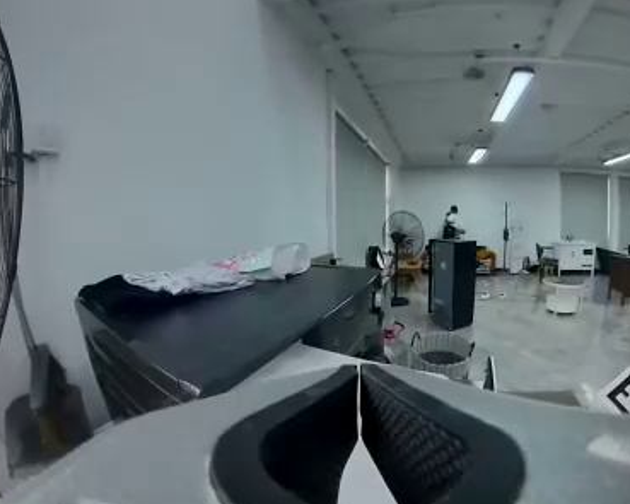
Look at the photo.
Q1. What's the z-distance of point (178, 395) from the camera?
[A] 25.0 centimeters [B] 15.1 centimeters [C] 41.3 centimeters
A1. A

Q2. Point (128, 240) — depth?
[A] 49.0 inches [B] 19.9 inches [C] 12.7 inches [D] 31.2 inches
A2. D

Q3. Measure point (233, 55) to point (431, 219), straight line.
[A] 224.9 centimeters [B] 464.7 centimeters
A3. B

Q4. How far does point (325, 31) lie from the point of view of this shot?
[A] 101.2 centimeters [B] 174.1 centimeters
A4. B

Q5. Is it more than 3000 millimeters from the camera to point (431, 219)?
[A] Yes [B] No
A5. A

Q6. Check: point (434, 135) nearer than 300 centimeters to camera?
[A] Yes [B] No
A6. B

